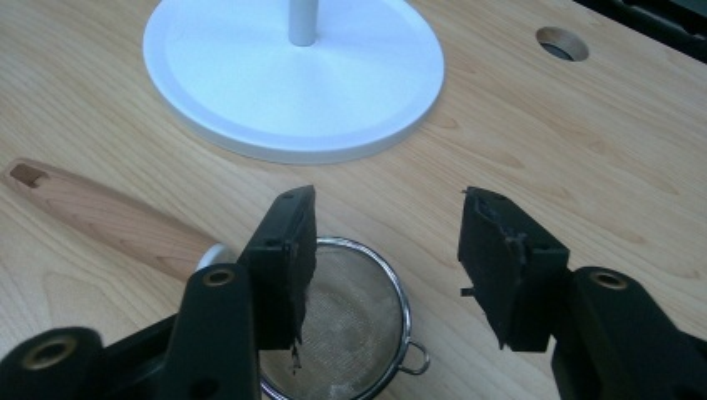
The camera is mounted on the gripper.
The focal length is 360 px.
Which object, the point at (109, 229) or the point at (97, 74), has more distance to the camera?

point at (97, 74)

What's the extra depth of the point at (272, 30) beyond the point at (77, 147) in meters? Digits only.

0.060

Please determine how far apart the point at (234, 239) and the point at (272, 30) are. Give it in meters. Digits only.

0.161

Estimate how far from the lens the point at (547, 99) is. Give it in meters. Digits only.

0.284

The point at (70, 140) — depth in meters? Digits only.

0.203

